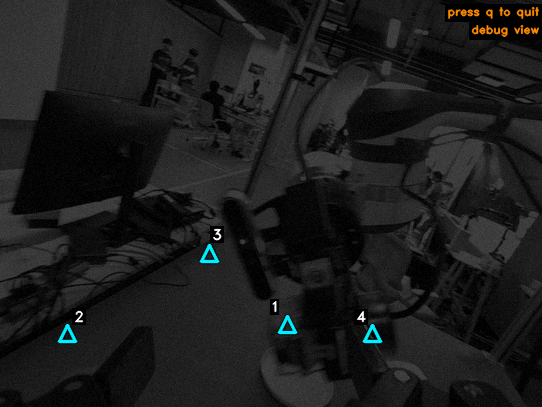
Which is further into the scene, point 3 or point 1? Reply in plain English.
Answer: Point 3 sits farther back.
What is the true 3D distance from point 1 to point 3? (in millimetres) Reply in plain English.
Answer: I'd say 982 mm.
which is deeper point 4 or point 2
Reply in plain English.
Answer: Point 2, by depth.
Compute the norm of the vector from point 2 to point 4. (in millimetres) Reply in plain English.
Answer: I'd say 674 mm.
